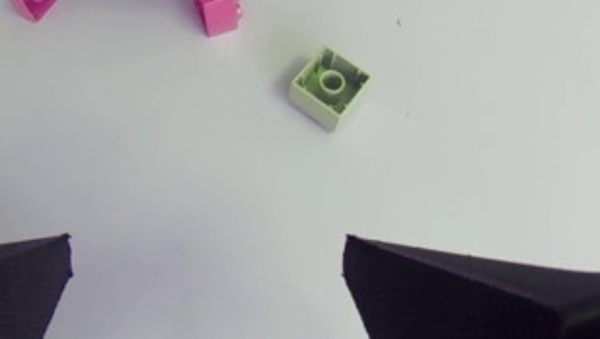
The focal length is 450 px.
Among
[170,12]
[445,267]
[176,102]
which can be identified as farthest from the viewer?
[170,12]

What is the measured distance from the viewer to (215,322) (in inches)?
7.93

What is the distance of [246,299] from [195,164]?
0.074 metres

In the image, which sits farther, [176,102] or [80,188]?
[176,102]

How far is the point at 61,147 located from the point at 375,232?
176 mm

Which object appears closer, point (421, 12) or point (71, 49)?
point (71, 49)

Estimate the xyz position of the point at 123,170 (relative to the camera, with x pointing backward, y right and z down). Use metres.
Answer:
(-0.222, -0.093, 0.001)

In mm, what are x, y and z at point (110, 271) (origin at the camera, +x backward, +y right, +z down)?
(-204, -93, 53)

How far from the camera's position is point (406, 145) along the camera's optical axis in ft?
0.788

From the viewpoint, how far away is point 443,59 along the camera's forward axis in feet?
0.857

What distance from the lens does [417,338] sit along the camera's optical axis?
3.23 inches

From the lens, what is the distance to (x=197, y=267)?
209 millimetres

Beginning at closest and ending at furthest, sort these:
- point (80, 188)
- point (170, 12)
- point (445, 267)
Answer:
1. point (445, 267)
2. point (80, 188)
3. point (170, 12)

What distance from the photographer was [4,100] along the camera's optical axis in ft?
0.748

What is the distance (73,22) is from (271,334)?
22.5cm

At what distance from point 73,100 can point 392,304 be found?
21.9 cm

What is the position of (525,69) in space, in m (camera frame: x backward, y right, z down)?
(-0.266, 0.154, -0.062)

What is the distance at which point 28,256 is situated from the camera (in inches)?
3.19

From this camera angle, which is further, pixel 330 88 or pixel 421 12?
pixel 421 12

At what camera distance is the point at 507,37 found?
0.273 meters

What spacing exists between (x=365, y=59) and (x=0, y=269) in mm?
226

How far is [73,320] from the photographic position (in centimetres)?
19.3

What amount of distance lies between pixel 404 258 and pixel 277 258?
0.134m
